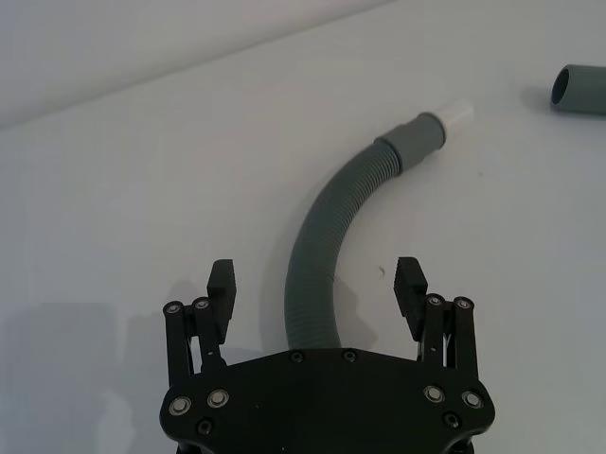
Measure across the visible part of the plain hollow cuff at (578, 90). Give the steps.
True size ≈ 2.9 cm
Edge pixels: (577, 113), (580, 66)
Size in pixels = √((580 - 577)² + (113 - 66)²) = 47 px
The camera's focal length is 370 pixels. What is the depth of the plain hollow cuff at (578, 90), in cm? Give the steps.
Distance = focal length × true size / size in pixels = 370 × 2.9 / 47 = 22.8 cm
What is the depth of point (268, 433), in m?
0.096
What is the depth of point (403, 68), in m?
0.264
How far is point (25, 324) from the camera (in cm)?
17.8
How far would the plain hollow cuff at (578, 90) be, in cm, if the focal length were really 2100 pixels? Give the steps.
Distance = focal length × true size / size in pixels = 2100 × 2.9 / 47 = 129.6 cm
